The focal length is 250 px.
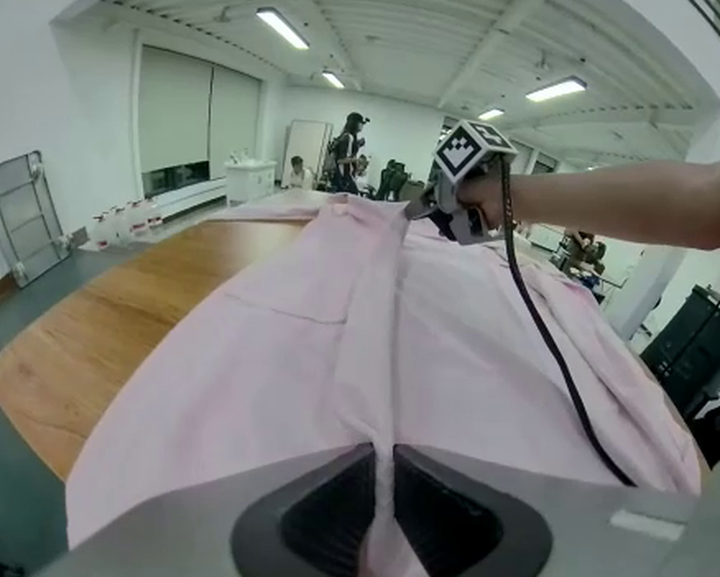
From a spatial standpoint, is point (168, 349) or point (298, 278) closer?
point (168, 349)

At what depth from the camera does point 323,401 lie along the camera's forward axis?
0.177 m

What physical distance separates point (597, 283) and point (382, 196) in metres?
3.283

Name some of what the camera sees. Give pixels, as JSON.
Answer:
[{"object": "pink cloth", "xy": [385, 528]}]

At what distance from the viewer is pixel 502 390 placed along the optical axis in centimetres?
21.3

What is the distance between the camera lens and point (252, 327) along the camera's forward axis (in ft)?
0.775

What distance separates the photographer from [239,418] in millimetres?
152

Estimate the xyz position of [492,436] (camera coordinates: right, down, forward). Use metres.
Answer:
(0.110, 0.121, 0.166)

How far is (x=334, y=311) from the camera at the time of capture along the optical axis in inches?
11.10

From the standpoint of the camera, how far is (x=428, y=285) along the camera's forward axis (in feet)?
1.268

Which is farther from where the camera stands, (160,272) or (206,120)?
(206,120)

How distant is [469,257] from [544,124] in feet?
18.361

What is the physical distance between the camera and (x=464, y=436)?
16.4 centimetres

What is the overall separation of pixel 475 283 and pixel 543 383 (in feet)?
0.781

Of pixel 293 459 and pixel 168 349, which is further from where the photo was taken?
pixel 168 349

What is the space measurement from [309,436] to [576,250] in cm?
449.9

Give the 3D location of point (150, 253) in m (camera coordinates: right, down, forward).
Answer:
(-0.348, -0.068, 0.354)

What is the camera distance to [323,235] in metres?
0.467
